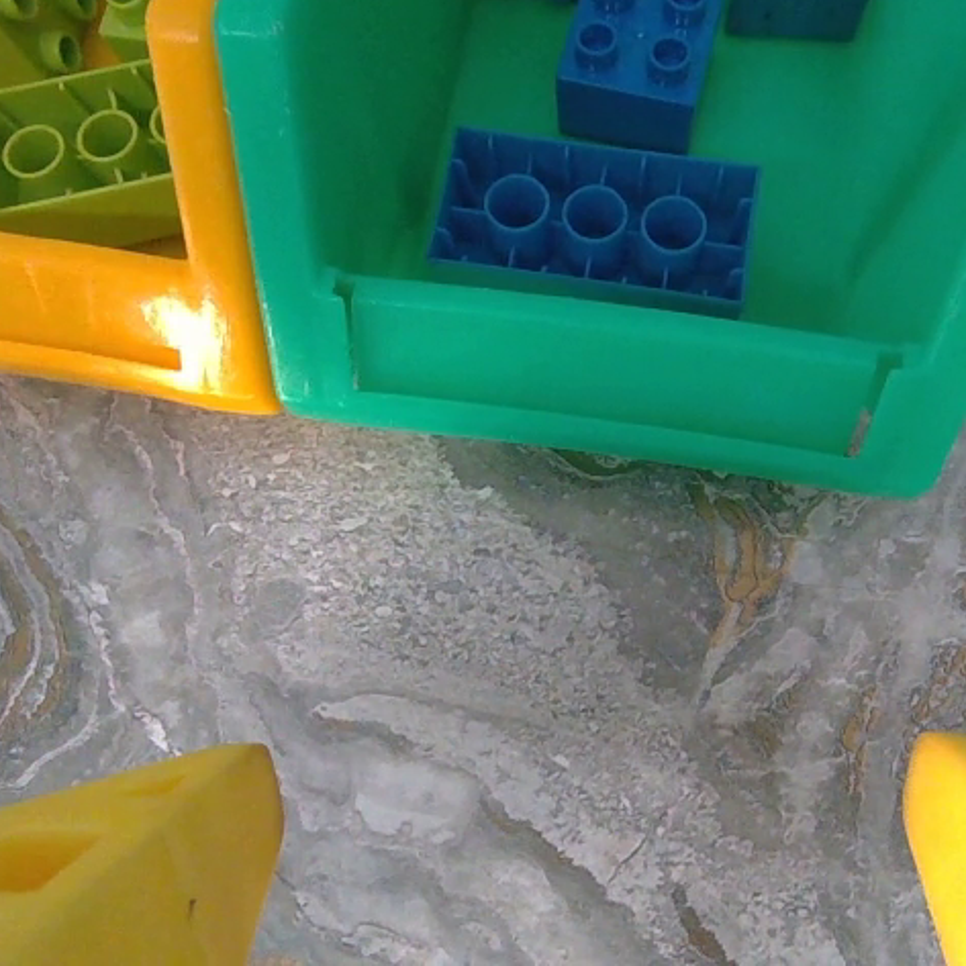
The sideways direction that takes the gripper toward the orange-yellow bin near column 162, row 323 is left.
For the green container near column 920, row 148 to line up with the gripper, a person would need to move it in this view to the left.
Looking at the image, the orange-yellow bin near column 162, row 323 is positioned relative to the green container near column 920, row 148 in this vertical direction: down.
The horizontal direction the green container near column 920, row 148 must move in the image to reach the blue lego near column 544, row 215 is left.
best vertical move in the frame to get closer to the blue lego near column 544, row 215: up
